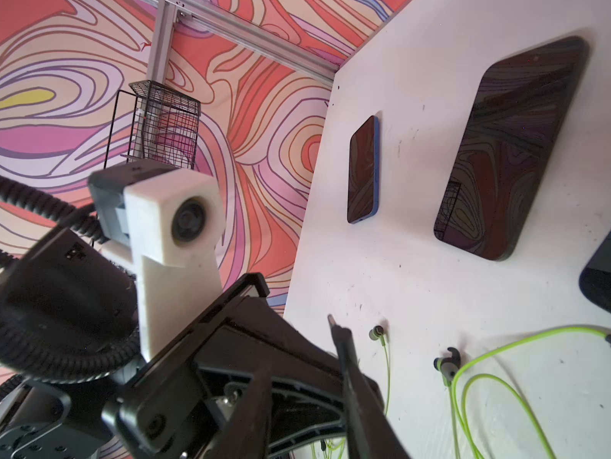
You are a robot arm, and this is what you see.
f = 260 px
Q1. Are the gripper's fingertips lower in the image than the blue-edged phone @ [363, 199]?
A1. Yes

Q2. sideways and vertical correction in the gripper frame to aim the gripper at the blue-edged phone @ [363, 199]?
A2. 7.8 centimetres to the right; 4.7 centimetres down

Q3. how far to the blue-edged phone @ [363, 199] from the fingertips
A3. Approx. 31.2 centimetres

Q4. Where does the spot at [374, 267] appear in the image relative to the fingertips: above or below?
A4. Above

